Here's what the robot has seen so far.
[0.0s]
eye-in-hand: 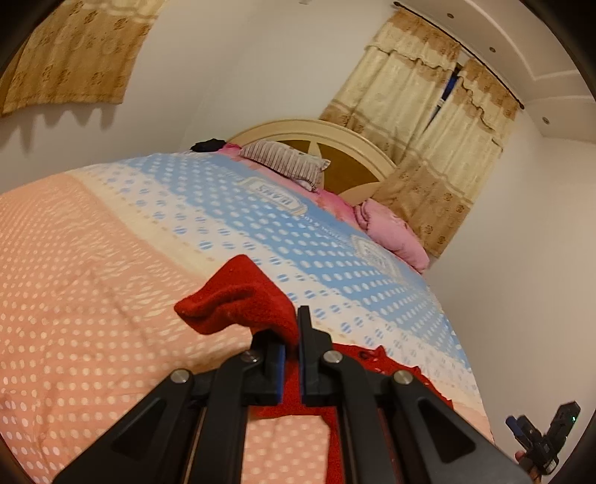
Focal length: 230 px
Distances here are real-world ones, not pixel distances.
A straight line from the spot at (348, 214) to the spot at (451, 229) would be 102.9 centimetres long.
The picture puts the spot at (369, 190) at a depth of 166.8 centimetres.
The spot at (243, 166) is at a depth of 118.7 centimetres.
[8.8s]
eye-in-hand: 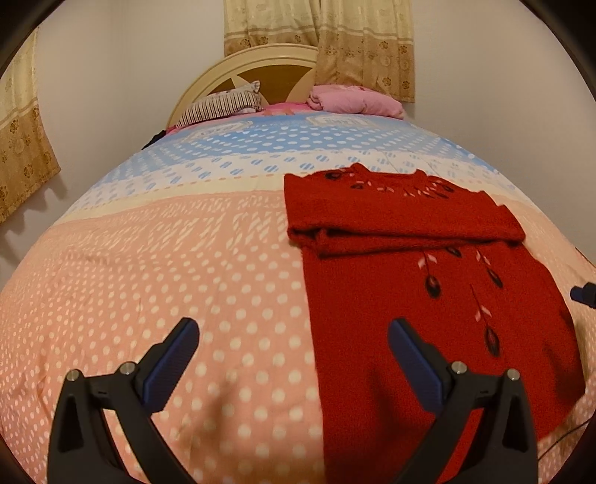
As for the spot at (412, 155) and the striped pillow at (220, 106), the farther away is the striped pillow at (220, 106).
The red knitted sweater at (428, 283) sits 18.9 centimetres from the camera.
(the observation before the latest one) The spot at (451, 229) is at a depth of 164.9 centimetres.
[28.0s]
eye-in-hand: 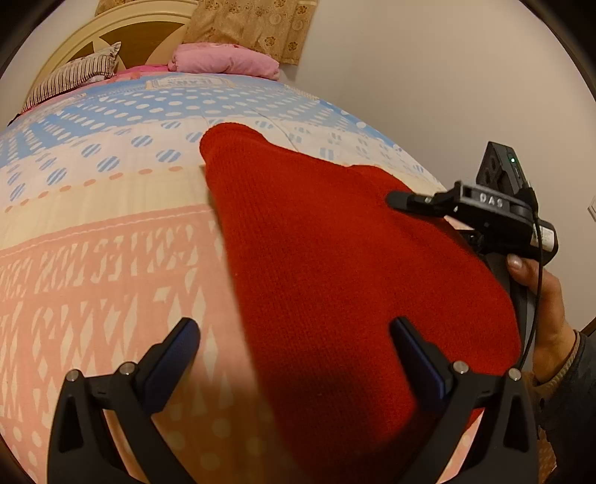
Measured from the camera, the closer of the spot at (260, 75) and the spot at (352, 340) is the spot at (352, 340).
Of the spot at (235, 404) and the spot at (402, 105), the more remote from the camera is the spot at (402, 105).
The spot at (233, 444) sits 7.6 centimetres from the camera.
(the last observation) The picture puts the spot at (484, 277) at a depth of 13.7 centimetres.
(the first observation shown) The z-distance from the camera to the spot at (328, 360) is 7.2 centimetres.
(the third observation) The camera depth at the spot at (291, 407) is 8.6 centimetres.
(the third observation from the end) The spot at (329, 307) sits 50.5 centimetres from the camera.
